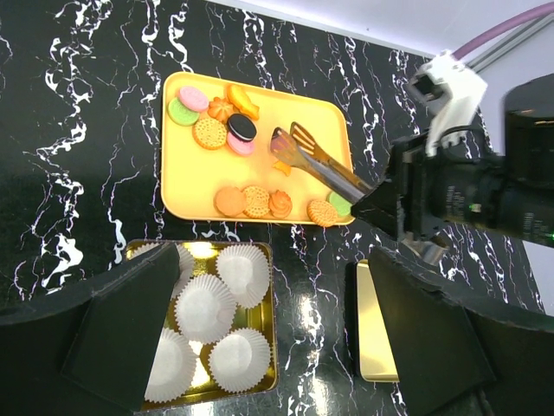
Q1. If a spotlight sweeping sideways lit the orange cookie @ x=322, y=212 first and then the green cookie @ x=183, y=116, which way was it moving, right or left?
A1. left

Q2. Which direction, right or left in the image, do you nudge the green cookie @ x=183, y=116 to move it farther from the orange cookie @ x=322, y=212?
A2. left

